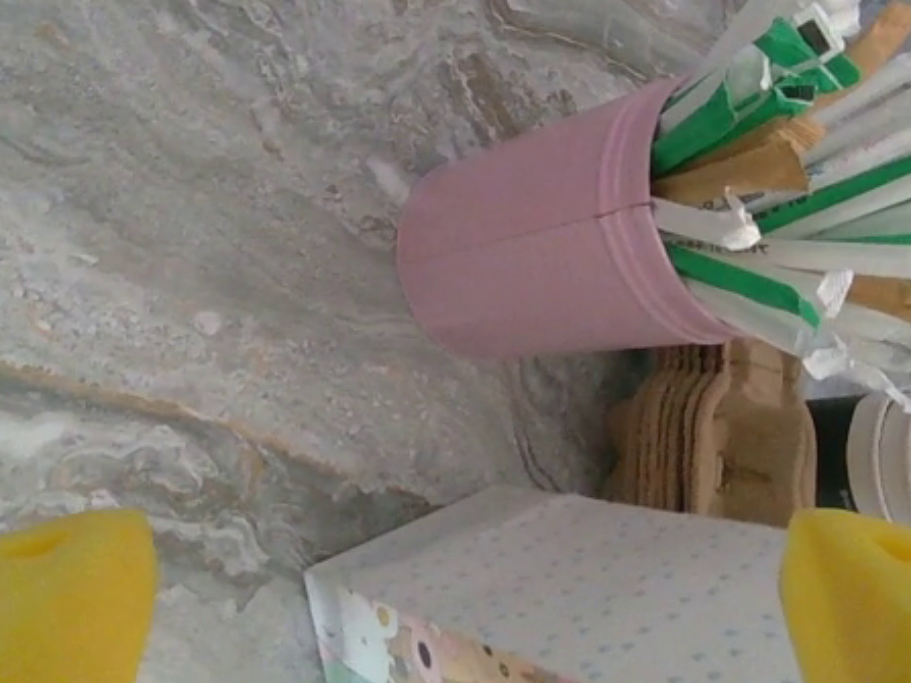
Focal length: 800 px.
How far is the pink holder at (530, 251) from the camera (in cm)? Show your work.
Actual size ≈ 9.4 cm
Edges: (529, 134), (577, 351)
Size in the image = √((577 − 529)² + (351 − 134)²) = 222 px
Depth = focal length × actual size / size in the image = 800 × 9.4 / 222 = 33.9 cm
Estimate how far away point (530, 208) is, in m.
0.312
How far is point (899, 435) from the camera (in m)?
0.416
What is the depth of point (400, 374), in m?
0.380
